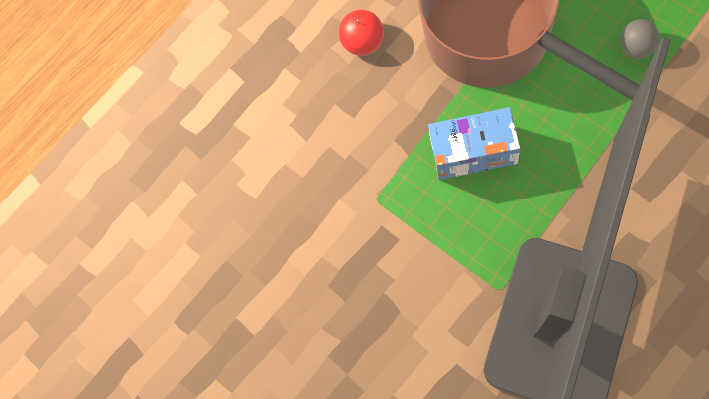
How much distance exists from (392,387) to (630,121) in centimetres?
50.1

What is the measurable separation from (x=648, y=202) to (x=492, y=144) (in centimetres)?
24.5

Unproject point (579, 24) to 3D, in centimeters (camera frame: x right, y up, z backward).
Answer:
(34.6, 26.9, -130.4)

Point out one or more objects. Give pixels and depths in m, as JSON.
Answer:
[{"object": "ball", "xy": [640, 38], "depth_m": 1.228}, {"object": "monitor", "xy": [573, 296], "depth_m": 0.930}, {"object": "pot", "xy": [497, 14], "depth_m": 1.322}, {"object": "box", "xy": [474, 143], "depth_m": 1.201}]

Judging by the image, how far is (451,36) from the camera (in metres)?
1.323

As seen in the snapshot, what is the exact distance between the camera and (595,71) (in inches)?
45.14

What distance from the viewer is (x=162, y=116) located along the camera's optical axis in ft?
4.468

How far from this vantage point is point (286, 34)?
1.368 m

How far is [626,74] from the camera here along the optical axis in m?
1.274

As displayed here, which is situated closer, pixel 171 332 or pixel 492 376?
pixel 492 376

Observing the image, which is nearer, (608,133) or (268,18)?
(608,133)

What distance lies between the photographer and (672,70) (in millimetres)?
1266

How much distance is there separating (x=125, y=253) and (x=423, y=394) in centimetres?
49.8

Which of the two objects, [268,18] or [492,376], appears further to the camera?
[268,18]

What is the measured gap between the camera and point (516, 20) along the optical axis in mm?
1315

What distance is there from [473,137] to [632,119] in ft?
0.960

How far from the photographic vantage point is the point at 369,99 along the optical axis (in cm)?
132.1

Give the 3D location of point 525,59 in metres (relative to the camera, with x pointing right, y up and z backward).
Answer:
(0.245, 0.202, -1.221)
